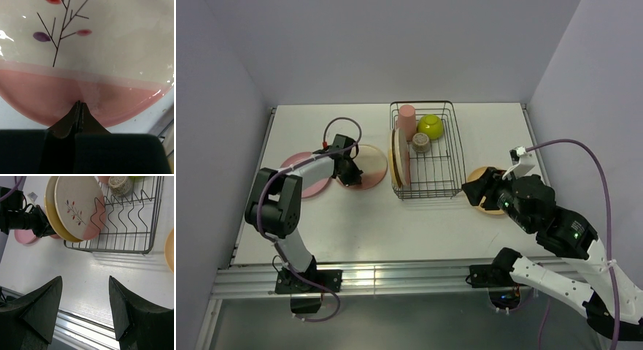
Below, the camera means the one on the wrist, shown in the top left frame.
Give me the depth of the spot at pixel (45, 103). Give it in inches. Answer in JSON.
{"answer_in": 5.5}
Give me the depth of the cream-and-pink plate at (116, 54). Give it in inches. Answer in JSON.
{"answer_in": 5.3}
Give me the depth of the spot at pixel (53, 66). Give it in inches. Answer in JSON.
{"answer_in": 4.8}
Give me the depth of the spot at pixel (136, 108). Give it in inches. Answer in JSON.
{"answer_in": 7.1}
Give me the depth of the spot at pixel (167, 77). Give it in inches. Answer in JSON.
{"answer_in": 6.7}
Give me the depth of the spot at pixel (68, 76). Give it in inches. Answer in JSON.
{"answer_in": 5.2}
